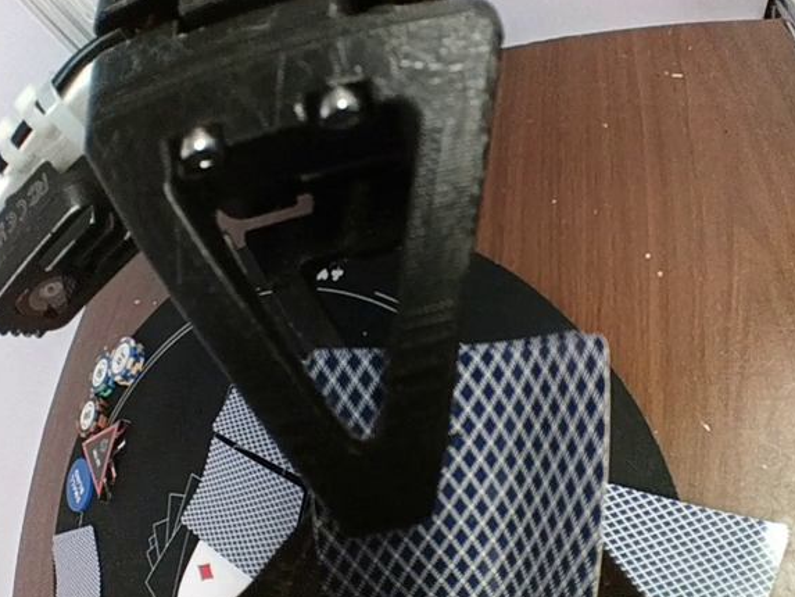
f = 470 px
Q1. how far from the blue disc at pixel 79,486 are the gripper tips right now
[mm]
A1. Distance is 384 millimetres.

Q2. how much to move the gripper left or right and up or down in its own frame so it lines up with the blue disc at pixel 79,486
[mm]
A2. Shift 308 millimetres left and 189 millimetres down.

